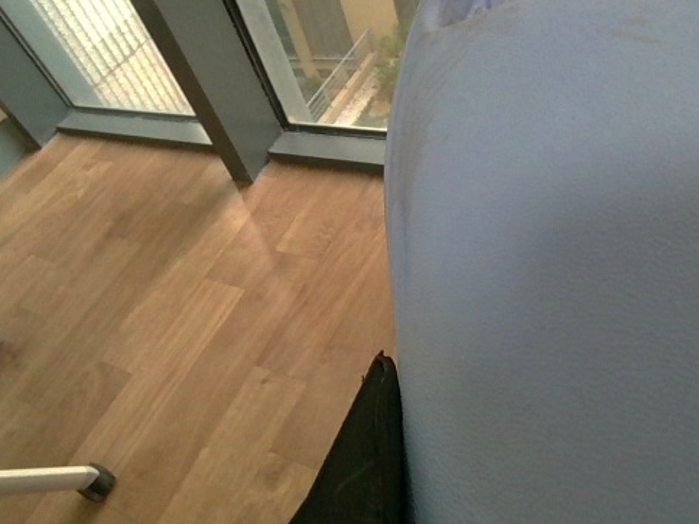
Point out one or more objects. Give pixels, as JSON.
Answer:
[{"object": "slide", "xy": [614, 262]}]

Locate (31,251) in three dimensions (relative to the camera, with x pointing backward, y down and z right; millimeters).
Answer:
(-1376, -24, -761)

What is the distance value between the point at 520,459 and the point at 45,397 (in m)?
1.167

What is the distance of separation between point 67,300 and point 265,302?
471mm

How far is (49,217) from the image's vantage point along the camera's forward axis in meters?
1.456

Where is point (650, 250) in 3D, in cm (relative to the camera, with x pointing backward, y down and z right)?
(-6.8, -0.1, 3.6)

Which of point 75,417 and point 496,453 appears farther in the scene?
point 75,417

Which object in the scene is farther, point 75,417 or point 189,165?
point 189,165

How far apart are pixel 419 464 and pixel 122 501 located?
935 mm

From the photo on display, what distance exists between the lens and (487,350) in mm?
70

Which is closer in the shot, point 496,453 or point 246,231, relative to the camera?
point 496,453

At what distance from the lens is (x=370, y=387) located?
83mm

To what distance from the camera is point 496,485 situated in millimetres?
67

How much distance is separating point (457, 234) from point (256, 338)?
95.4 cm

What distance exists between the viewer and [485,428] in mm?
68

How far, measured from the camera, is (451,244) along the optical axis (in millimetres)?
75

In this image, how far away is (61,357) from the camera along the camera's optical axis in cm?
111.0

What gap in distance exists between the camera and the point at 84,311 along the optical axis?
3.861ft
